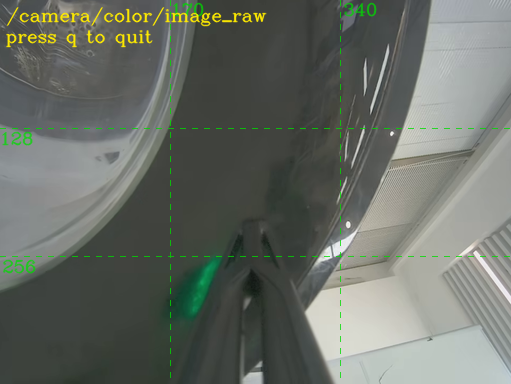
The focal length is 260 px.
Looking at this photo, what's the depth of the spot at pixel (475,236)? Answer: 2.11 meters
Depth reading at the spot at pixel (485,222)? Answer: 2.04 meters
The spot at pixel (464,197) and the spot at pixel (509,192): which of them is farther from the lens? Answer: the spot at pixel (464,197)
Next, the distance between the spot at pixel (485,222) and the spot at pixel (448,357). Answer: 1.31 meters
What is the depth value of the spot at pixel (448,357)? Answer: 1.25 meters
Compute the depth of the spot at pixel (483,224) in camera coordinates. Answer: 2.04 meters
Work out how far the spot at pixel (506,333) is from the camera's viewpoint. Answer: 1.82 meters
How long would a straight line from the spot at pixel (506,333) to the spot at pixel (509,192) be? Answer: 1.06 meters
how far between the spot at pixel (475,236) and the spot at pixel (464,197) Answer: 0.34 meters
